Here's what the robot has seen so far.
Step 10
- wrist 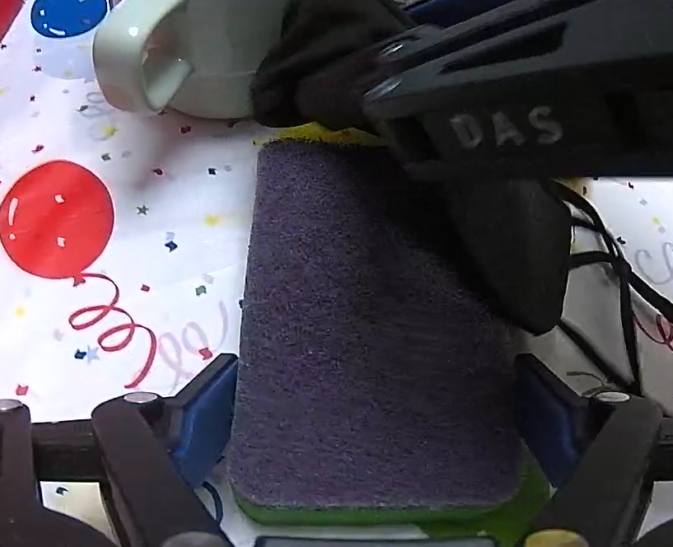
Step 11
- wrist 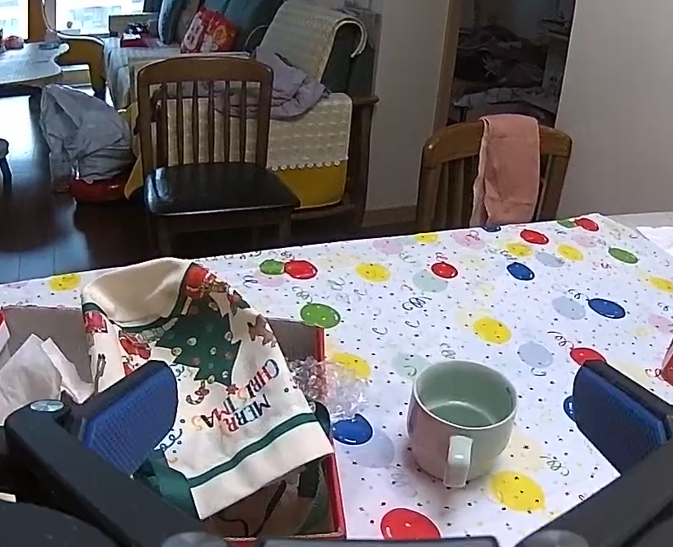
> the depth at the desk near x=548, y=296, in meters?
About 0.760 metres.
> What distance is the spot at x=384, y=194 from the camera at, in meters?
About 2.531 metres.
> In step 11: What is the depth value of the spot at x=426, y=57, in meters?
About 2.327 metres.
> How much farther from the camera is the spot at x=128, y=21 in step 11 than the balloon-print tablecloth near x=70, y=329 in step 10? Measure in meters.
3.991 metres.
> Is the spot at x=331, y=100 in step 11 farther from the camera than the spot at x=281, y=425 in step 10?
Yes.
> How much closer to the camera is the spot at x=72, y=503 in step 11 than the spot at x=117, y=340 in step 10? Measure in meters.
0.100 metres.
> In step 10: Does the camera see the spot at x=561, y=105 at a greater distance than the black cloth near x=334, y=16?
No.
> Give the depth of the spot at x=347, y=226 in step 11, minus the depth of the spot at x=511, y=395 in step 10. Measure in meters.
2.345 metres.
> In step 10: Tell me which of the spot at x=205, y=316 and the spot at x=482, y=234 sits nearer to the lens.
The spot at x=482, y=234.
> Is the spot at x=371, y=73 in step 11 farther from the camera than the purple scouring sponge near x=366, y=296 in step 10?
Yes.
